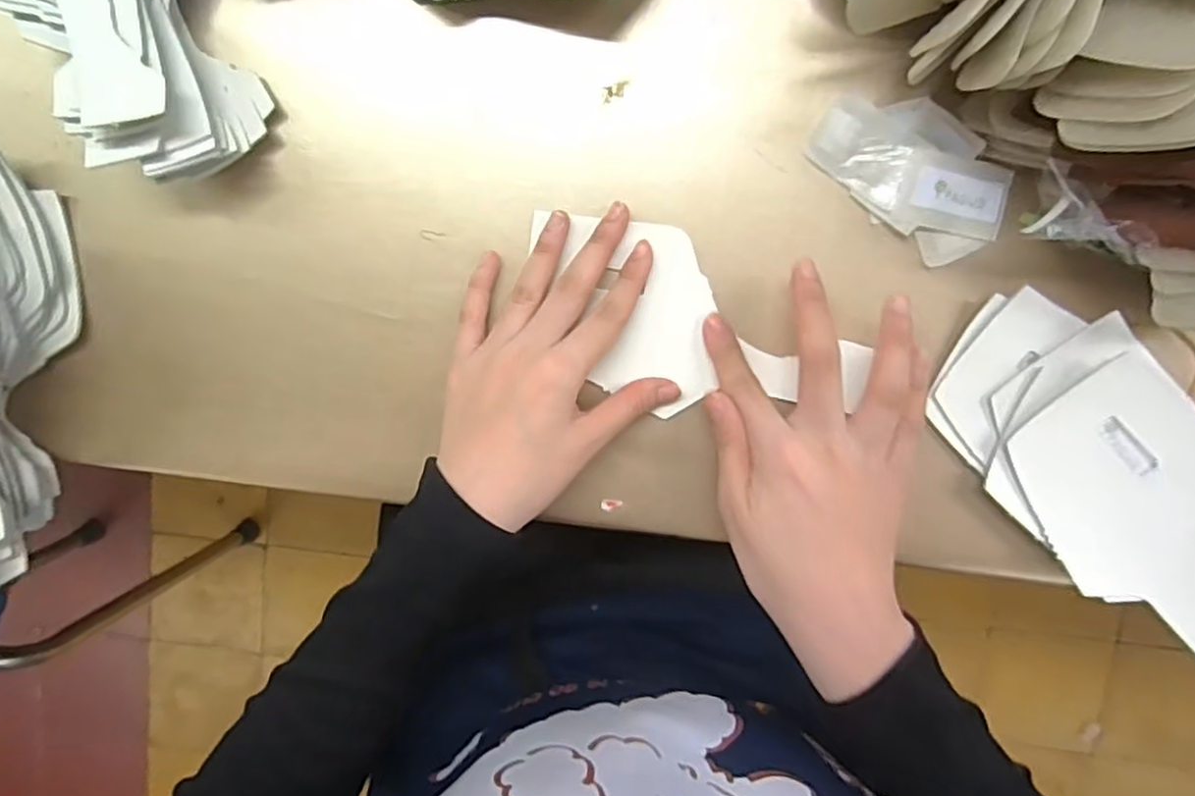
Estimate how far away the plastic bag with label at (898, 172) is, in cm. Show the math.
Edges: (838, 101), (994, 241)
Actual size ~ 10.1 cm
Size in the image = sqrt((994 - 838)**2 + (241 - 101)**2) = 210 px
Focal length ~ 690 px
Depth = focal length * actual size / size in the image = 690 * 10.1 / 210 = 33.2 cm
